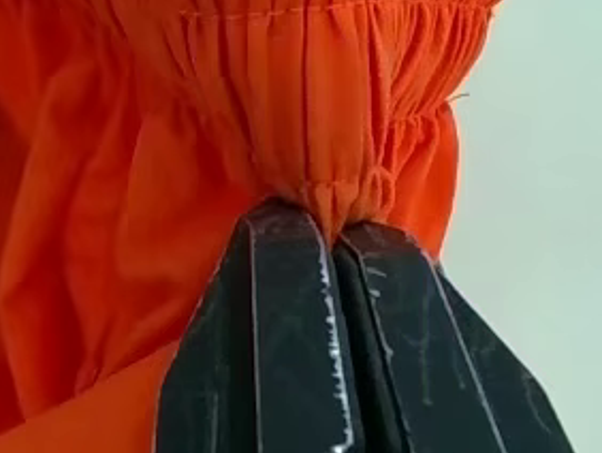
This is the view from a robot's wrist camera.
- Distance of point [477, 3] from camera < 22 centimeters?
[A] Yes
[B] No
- A
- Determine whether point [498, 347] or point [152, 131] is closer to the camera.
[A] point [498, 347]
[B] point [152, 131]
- A
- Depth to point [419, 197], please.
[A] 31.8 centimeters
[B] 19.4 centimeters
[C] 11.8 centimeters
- C
